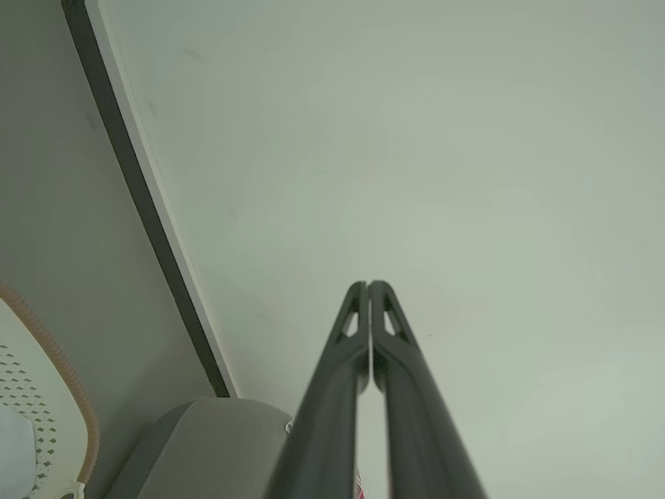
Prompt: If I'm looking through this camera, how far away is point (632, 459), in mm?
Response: 930 mm

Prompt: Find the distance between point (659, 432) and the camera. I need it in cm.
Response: 85.7 cm

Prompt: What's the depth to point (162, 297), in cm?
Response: 79.0 cm

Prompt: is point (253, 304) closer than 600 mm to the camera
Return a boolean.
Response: False

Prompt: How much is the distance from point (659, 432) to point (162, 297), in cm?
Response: 142.5 cm

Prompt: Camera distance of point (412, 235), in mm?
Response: 678 mm

